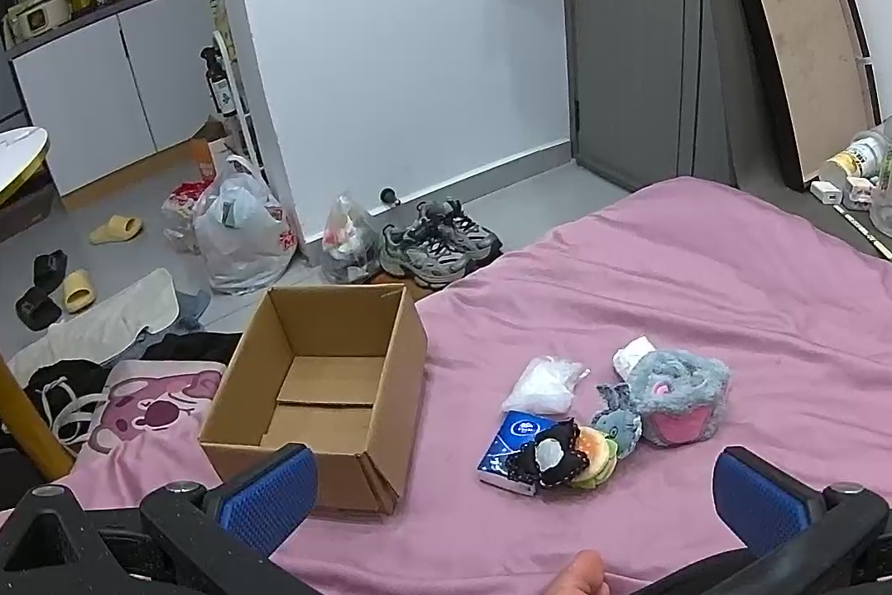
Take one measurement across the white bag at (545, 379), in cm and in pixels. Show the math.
Physical size ≈ 5.8 cm
Edges: (542, 416), (548, 356)
Size in pixels = √((548 - 542)² + (416 - 356)²) = 60 px
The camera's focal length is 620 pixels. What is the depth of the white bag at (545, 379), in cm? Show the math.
Depth = focal length · physical size / size in pixels = 620 · 5.8 / 60 = 59.9 cm
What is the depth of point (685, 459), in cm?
50.0
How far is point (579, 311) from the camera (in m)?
0.66
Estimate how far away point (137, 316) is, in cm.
146.4
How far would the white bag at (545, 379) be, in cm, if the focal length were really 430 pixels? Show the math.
Depth = focal length · physical size / size in pixels = 430 · 5.8 / 60 = 41.6 cm
